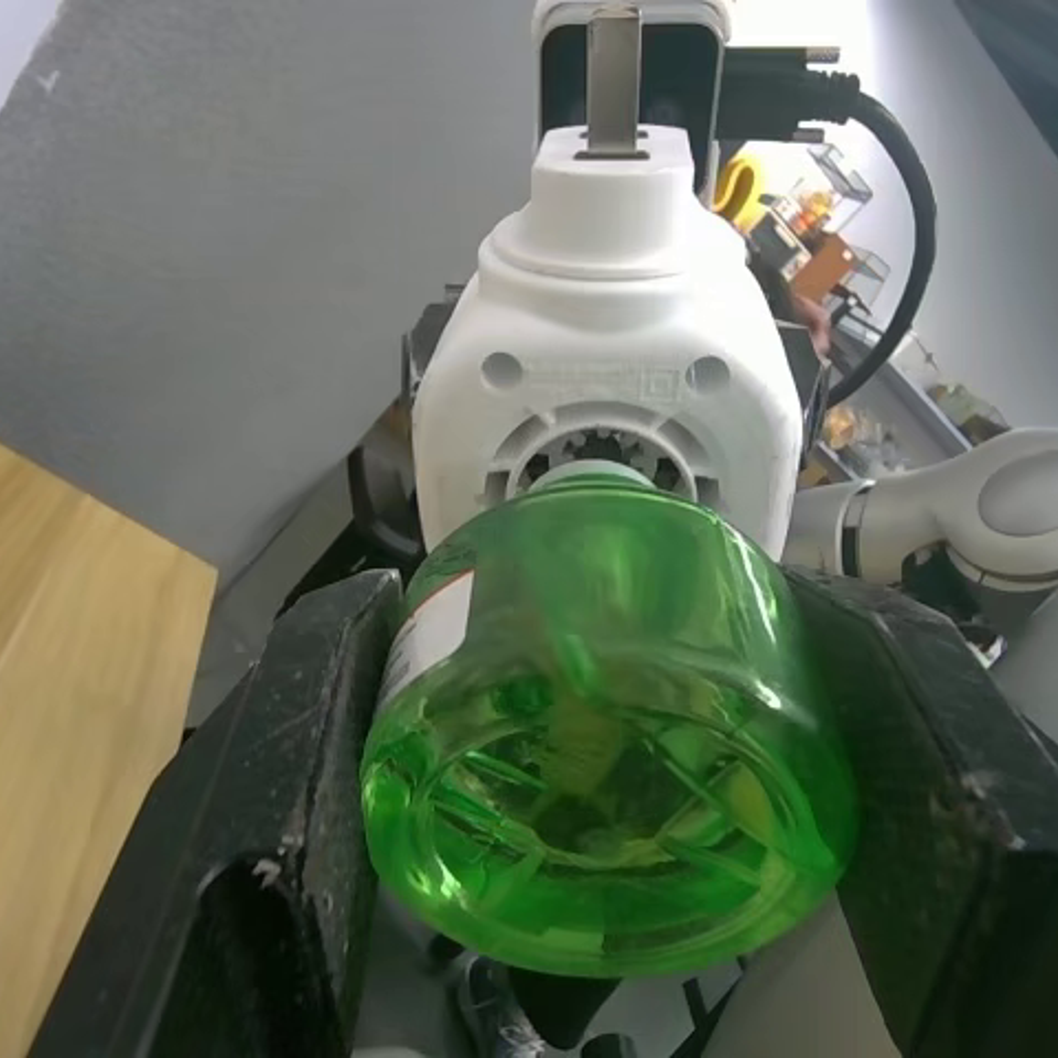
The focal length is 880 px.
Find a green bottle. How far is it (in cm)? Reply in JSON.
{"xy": [609, 783], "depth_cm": 7.6}
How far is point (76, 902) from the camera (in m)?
0.373
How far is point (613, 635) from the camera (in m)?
0.071
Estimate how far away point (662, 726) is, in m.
0.071
